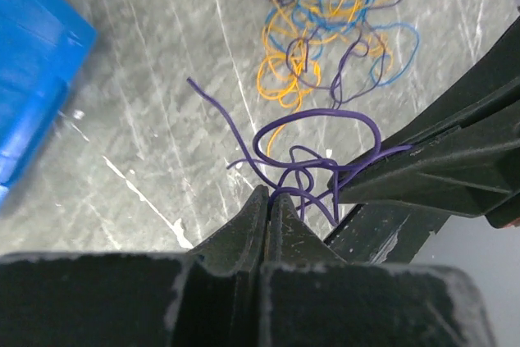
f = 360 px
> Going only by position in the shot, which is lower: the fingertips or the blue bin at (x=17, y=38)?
the fingertips
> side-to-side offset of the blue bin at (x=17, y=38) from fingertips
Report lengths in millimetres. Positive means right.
-193
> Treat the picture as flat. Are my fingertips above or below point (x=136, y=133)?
below
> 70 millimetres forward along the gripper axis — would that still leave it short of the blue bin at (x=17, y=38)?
yes
